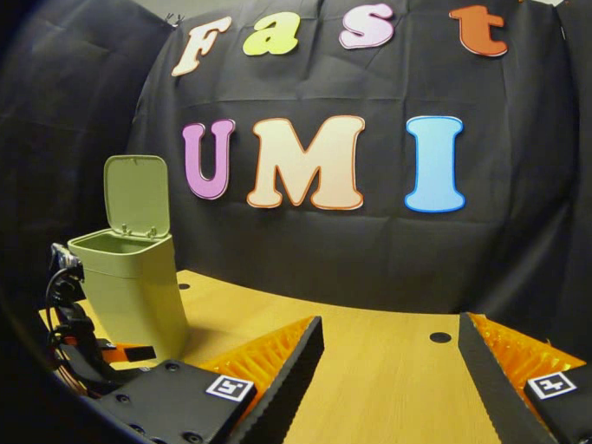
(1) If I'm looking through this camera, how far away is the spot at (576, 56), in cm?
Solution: 37.6 centimetres
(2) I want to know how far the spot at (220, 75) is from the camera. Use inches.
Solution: 37.4 inches
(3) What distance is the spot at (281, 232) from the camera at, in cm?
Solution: 86.6 centimetres
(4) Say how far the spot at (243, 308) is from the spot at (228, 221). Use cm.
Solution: 32.8 centimetres
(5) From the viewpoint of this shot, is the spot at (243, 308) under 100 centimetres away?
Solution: Yes
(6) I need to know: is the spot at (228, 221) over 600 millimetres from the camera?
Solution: Yes
